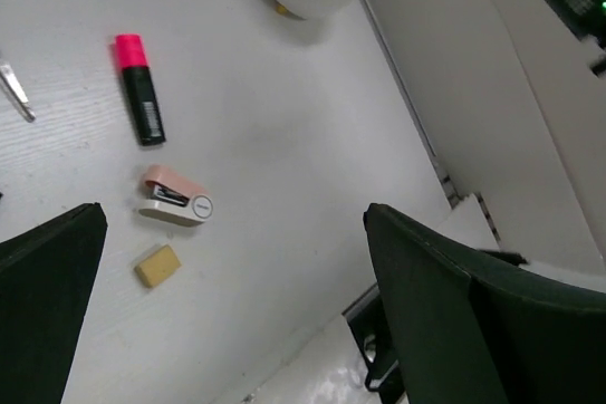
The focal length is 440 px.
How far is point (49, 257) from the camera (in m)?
0.110
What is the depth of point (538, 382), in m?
0.063
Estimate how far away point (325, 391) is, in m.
0.434
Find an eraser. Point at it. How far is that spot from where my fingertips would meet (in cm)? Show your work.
Where the fingertips would meet: pixel (234, 212), depth ≈ 14.9 cm
Eraser: pixel (163, 263), depth ≈ 36.2 cm
Ahead = object depth - fingertip depth = 36.2 - 14.9 = 21.3 cm
Right of the fingertips ≈ -6.8 cm
Down from the fingertips ≈ 6.6 cm
Total distance = sqrt(ahead^2 + right^2 + down^2) = sqrt(21.3^2 + (-6.8)^2 + 6.6^2) = 23.3 cm
